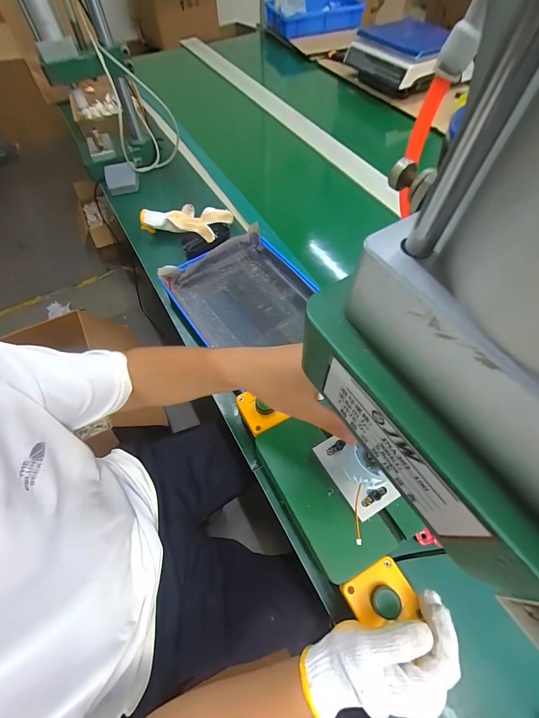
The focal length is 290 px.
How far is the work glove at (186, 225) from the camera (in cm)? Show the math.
Endpoints: (140, 211), (231, 224)
Real size ≈ 20.8 cm
Apparent size = √((231 - 140)² + (224 - 211)²) = 92 px
Depth = focal length × real size / apparent size = 290 × 20.8 / 92 = 65.6 cm
